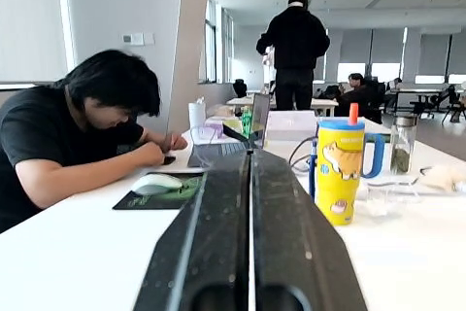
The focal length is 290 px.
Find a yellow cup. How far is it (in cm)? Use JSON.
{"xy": [341, 147], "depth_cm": 53.5}
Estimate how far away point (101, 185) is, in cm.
77.8
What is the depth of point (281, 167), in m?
0.079
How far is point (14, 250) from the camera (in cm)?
49.5
